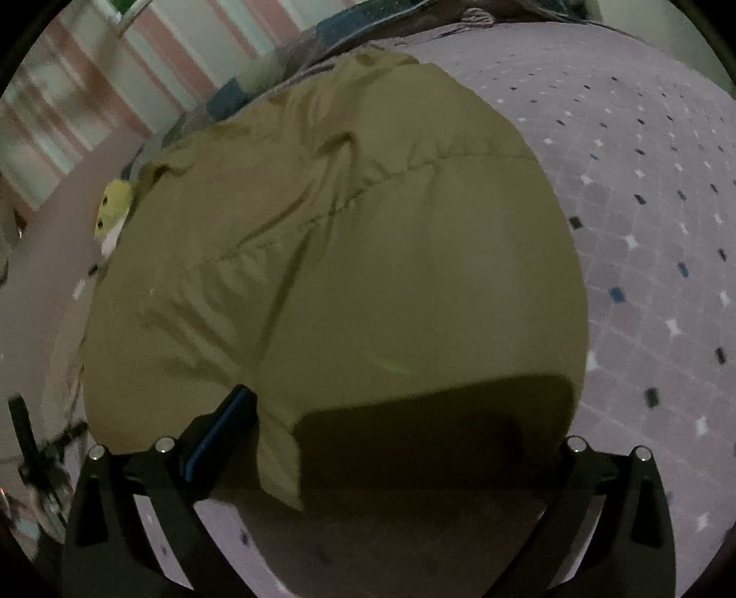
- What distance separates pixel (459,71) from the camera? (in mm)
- approx. 302 mm
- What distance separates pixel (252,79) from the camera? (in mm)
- approx. 673 mm
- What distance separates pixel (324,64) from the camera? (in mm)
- approx. 637 mm
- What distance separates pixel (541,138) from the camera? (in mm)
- approx. 163 mm
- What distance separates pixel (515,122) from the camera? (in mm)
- approx. 185 mm
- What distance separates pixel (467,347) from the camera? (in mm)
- approx. 84 mm
